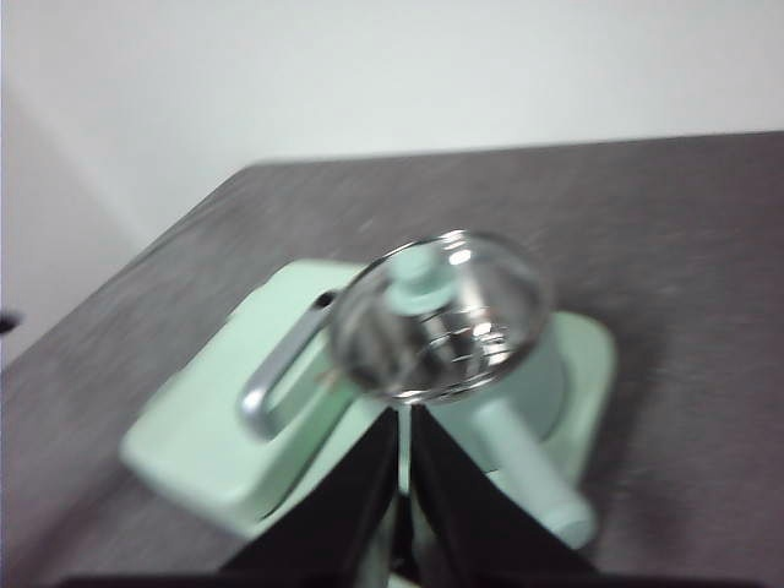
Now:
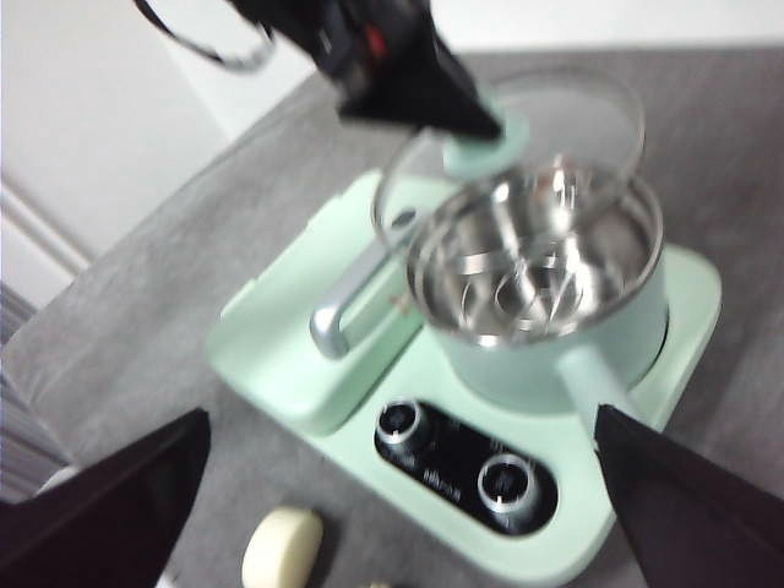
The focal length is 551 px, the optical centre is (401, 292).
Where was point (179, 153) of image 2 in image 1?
[91, 260]
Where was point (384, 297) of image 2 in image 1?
[311, 374]
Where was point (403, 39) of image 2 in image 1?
moved
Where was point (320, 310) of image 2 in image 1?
[247, 394]
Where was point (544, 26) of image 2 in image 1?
[442, 133]
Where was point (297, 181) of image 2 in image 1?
[218, 278]
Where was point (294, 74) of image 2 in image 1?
[212, 179]
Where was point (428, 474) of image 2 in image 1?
hidden
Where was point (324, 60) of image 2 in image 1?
moved
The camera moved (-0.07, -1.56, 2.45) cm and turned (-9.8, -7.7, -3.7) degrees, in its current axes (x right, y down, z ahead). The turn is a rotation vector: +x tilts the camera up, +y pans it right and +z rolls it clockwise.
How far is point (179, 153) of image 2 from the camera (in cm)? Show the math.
Same point in image 1: (91, 260)
Lens distortion: small
With the camera's turn undone = (91, 260) rotated by (9.8, 7.7, 3.7) degrees = (181, 151)
Parallax in x = 181 − 179 = 2 px, too small to triangulate
Depth ≈ 154.8 cm
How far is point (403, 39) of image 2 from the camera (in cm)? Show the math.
Same point in image 1: it moved, so can't triangulate
Depth ≈ 26.7 cm
